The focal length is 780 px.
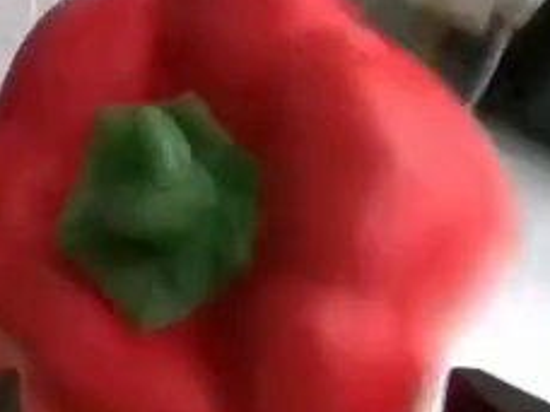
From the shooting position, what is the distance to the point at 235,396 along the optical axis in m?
0.09

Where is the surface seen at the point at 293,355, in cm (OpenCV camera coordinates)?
(0.2, 1.6, 8.4)

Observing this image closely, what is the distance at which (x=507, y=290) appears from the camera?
38.7 cm

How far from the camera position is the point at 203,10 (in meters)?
0.09

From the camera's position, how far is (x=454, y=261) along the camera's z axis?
88 millimetres

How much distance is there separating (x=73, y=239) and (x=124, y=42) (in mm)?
26

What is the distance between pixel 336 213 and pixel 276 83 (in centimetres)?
1.7

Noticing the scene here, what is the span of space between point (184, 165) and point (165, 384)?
2.5 centimetres

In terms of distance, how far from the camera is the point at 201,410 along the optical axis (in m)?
0.09

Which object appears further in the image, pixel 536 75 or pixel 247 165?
pixel 536 75

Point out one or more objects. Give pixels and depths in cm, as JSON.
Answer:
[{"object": "green stem", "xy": [225, 198], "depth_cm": 8.9}]

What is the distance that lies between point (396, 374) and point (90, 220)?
39 millimetres

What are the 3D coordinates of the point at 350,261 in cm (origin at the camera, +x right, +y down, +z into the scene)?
(0.8, 0.6, 8.3)

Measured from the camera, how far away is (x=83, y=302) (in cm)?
9.2

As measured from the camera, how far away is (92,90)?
3.87 inches

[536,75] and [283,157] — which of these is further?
[536,75]

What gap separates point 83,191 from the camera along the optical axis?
0.304ft
